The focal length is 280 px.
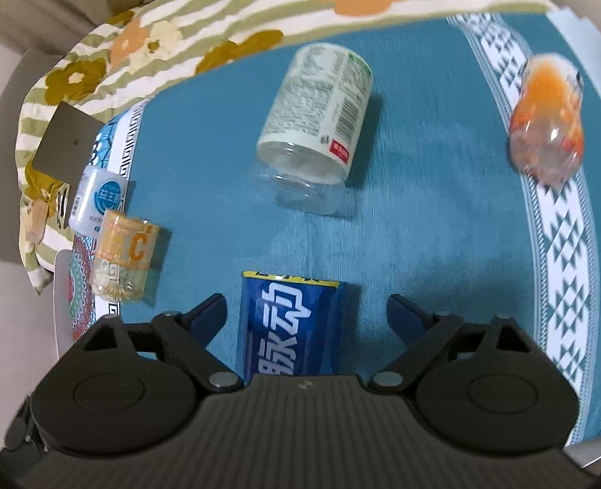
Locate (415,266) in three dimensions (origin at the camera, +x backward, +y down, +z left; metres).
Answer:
(-0.176, 0.023, -0.074)

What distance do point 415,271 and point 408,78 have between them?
158 mm

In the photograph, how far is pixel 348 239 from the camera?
19.4 centimetres

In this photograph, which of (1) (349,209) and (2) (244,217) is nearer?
(1) (349,209)

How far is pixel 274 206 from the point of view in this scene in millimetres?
217

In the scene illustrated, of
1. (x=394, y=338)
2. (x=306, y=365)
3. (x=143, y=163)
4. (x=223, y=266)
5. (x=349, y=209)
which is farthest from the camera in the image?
(x=143, y=163)

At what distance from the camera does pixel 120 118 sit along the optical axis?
0.328m

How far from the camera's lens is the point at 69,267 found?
0.292 metres

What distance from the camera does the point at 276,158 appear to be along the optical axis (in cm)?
17.1

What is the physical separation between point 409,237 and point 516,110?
11.8cm

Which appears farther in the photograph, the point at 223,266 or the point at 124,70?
the point at 124,70

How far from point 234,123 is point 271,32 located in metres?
0.431

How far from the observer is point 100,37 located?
82.3 cm

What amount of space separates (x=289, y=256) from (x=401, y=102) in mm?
150

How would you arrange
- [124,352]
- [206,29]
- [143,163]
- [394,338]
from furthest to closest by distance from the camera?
1. [206,29]
2. [143,163]
3. [394,338]
4. [124,352]

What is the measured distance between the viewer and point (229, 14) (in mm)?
578

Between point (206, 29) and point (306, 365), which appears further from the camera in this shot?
point (206, 29)

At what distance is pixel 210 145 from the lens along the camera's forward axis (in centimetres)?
25.2

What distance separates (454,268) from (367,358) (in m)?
0.084

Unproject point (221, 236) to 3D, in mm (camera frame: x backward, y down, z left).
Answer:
(-229, 4, 70)

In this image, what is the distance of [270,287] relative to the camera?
0.453ft

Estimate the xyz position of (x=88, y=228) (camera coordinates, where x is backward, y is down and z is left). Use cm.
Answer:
(-23.8, -0.3, 23.5)

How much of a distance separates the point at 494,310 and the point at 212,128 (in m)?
0.288
